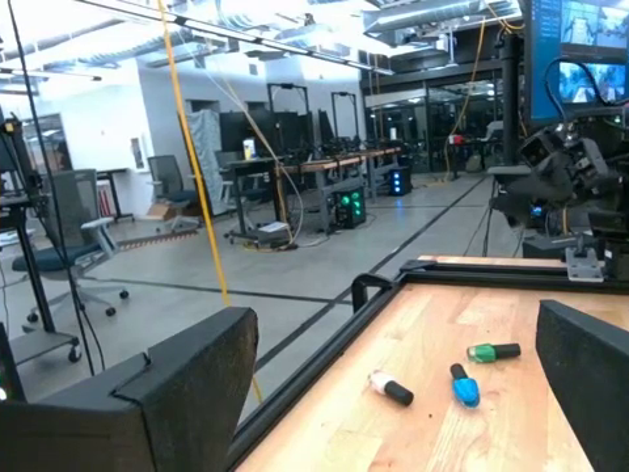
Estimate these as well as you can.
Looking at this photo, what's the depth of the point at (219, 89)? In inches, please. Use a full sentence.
From the viewpoint of this photo, the point at (219, 89) is 242.9 inches away.
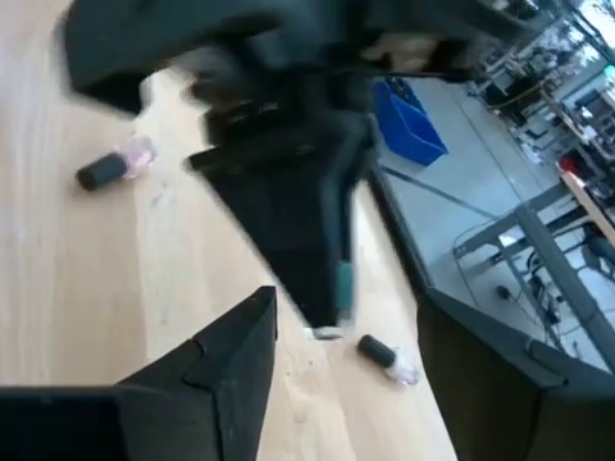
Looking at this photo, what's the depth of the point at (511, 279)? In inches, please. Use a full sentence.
From the viewpoint of this photo, the point at (511, 279) is 121.9 inches away.
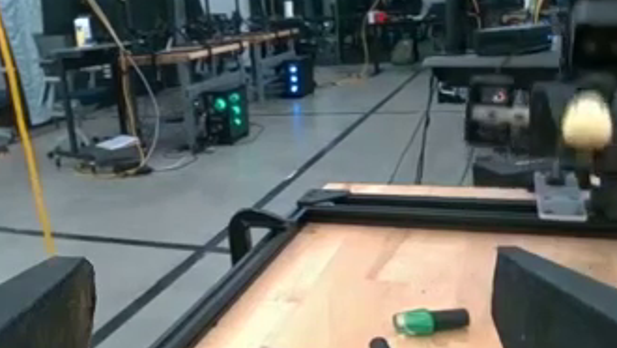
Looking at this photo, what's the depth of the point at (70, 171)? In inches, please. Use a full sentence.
From the viewpoint of this photo, the point at (70, 171) is 179.1 inches away.
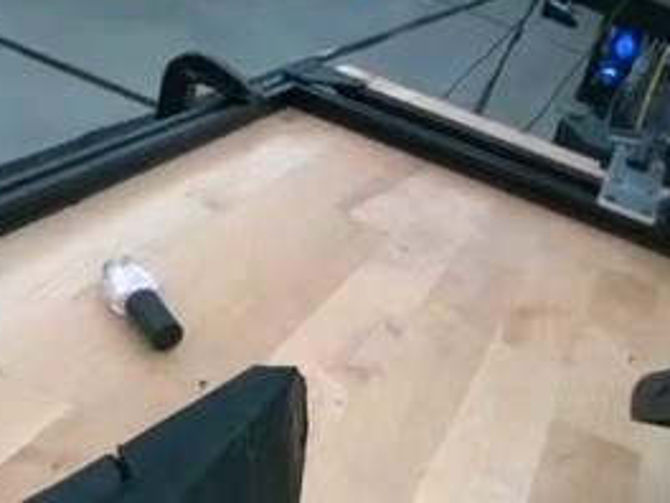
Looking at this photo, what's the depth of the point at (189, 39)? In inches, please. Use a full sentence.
From the viewpoint of this photo, the point at (189, 39) is 142.3 inches away.
